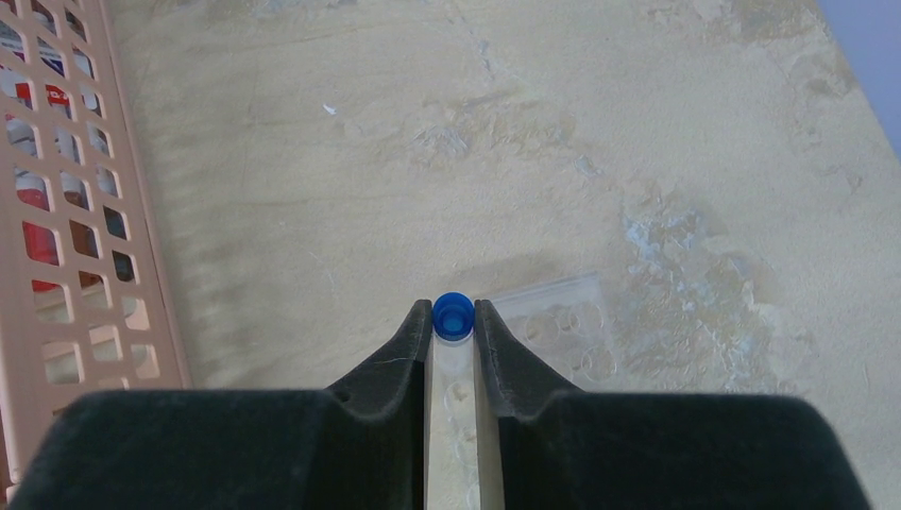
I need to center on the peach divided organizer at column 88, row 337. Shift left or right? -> Left, no doubt.
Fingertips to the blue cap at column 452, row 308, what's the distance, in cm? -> Distance is 1.0 cm.
